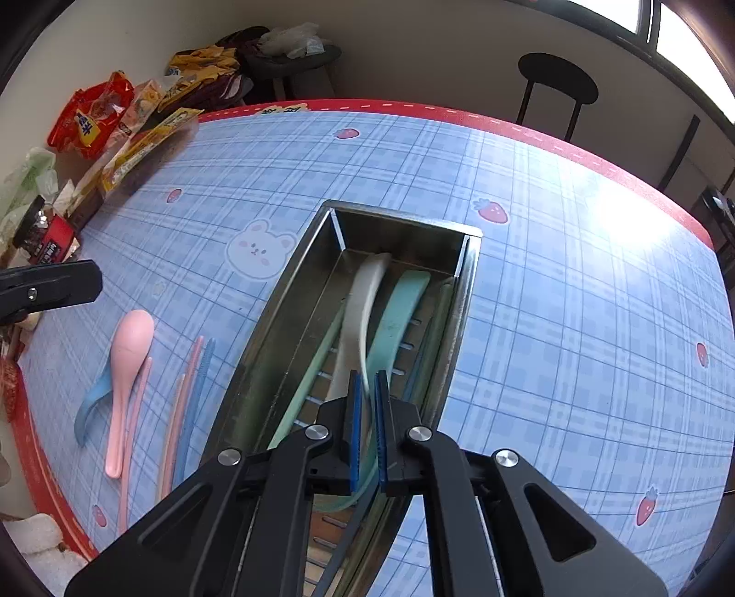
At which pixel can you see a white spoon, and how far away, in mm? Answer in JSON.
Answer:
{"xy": [363, 299], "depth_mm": 153}

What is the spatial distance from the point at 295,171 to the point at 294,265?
0.15 meters

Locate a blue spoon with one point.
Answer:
[92,404]

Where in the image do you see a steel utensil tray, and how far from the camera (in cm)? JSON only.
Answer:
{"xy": [294, 299], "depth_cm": 15.1}

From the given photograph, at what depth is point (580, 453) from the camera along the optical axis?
117mm

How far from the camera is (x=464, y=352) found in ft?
0.52

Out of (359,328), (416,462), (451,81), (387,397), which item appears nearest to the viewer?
(416,462)

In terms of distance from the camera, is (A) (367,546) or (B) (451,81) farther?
(B) (451,81)

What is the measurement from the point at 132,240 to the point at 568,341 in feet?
1.46

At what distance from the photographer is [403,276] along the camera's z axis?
168 mm

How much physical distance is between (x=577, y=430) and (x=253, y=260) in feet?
0.84

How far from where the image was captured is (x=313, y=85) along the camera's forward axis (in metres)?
0.85

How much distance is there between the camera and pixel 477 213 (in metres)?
0.20

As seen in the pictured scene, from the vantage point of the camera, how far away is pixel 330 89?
33.99 inches

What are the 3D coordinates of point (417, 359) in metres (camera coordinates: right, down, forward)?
(0.029, 0.030, 0.155)

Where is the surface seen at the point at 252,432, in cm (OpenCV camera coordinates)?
(-6.0, 6.8, 13.1)

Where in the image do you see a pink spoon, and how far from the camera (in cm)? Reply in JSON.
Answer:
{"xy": [127, 363], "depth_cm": 15.9}

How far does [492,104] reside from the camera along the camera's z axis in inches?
29.19

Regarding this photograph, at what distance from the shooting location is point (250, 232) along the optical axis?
22.1 cm

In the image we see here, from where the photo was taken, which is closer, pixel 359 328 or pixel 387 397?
pixel 387 397

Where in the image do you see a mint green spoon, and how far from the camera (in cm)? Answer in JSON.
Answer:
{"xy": [400, 308], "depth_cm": 15.3}

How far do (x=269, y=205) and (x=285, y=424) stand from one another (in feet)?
0.61

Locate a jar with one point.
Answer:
(39, 225)
